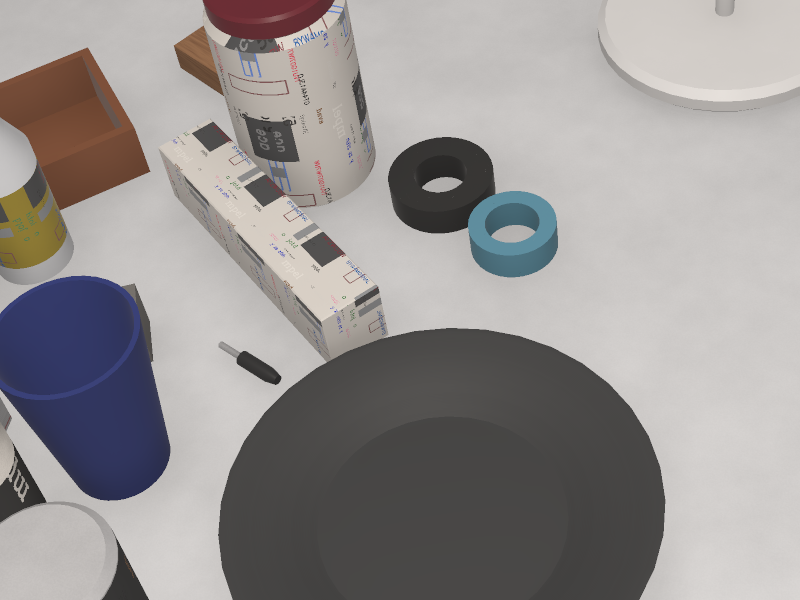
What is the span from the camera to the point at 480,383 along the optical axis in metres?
0.779

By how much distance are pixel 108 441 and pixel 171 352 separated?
0.389ft

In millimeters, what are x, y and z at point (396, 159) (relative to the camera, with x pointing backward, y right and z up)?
(-889, -2, 87)

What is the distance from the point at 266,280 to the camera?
83.4cm

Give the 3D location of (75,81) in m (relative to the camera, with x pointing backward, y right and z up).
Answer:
(-0.976, -0.220, 0.148)

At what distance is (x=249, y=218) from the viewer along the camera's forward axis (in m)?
0.837

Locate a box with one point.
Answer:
(274, 242)

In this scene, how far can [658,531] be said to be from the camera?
695mm

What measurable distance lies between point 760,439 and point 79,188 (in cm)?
45.2

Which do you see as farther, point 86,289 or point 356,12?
point 356,12

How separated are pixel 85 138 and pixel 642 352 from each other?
408 mm

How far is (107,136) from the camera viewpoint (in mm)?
908

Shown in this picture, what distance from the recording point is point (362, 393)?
0.782m

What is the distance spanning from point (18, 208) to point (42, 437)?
173mm

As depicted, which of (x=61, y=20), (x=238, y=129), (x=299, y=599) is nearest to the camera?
(x=299, y=599)

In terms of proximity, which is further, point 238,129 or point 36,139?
point 36,139

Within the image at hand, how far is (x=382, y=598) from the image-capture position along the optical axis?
0.709m

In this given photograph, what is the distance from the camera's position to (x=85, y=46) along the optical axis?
1.034 m
